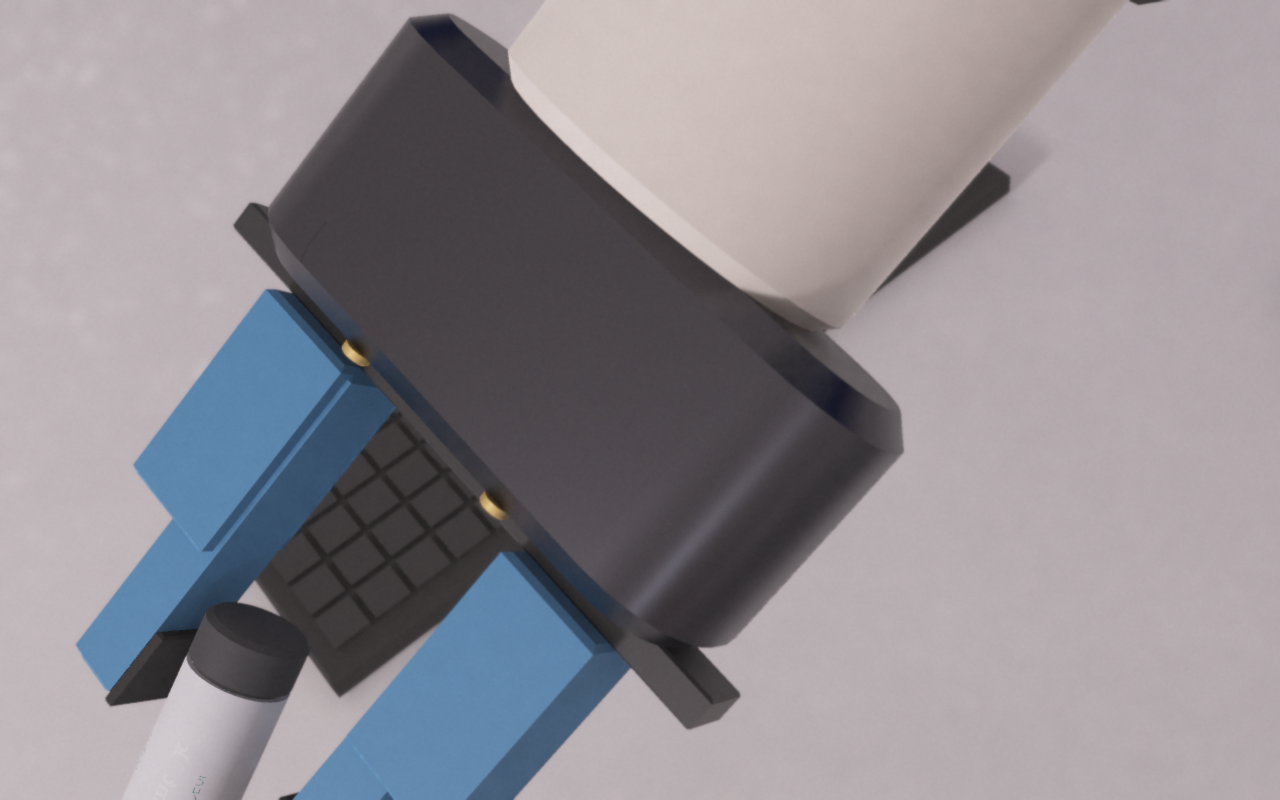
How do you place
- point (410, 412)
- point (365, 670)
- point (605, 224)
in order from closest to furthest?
point (605, 224), point (410, 412), point (365, 670)

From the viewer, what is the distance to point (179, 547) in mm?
241

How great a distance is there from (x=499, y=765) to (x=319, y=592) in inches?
14.21

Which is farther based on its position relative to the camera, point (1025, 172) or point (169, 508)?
point (1025, 172)

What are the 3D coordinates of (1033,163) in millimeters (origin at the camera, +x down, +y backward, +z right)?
(-107, -647, 177)

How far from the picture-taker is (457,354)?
0.207 metres

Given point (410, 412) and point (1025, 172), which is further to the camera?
point (1025, 172)

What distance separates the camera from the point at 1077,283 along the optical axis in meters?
0.604

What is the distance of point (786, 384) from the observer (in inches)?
7.35

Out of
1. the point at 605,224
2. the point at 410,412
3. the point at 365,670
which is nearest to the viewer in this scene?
the point at 605,224

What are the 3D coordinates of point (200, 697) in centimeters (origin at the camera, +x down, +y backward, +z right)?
(4.9, -23.5, -7.2)

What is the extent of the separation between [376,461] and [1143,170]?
14.06 inches

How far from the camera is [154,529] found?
1.995 feet

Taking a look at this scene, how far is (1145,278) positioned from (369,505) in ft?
1.097

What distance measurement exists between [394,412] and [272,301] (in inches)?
14.68

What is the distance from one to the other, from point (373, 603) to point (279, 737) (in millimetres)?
61

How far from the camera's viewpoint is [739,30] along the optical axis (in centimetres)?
18.1

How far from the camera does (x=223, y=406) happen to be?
0.236m

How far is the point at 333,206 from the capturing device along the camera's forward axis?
0.218 m

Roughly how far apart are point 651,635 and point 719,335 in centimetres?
4.3

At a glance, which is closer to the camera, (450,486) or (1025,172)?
(450,486)

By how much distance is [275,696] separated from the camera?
23.8 centimetres

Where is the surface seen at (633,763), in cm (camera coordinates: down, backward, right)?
(13.0, -51.4, -0.2)
